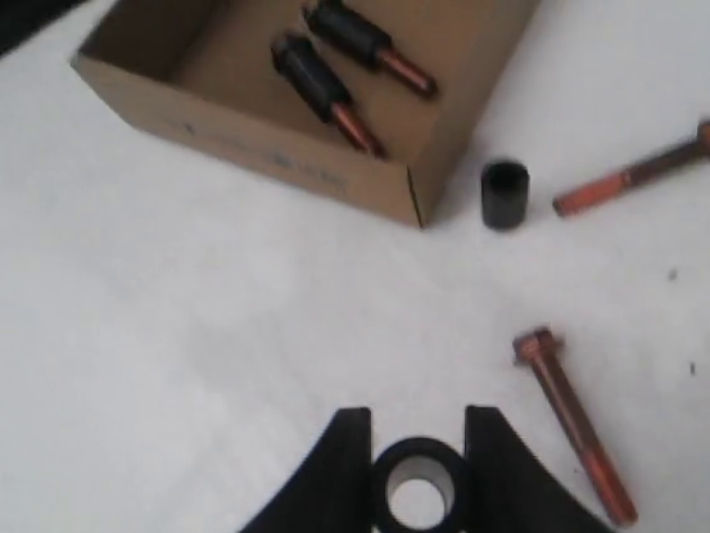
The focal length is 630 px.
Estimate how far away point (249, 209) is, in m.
0.265
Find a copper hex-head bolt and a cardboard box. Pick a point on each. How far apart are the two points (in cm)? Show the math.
Copper hex-head bolt: at (536, 349), depth ≈ 21.5 cm
Cardboard box: at (182, 67), depth ≈ 29.0 cm
Gap in the image plane ≈ 18.9 cm
Depth gap = 29.0 − 21.5 = 7.5 cm
Straight-line distance = √(gap in the image plane² + depth gap²) = √(18.9² + 7.5²) = 20.3 cm
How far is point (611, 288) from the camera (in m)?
0.238
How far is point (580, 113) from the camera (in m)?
0.260
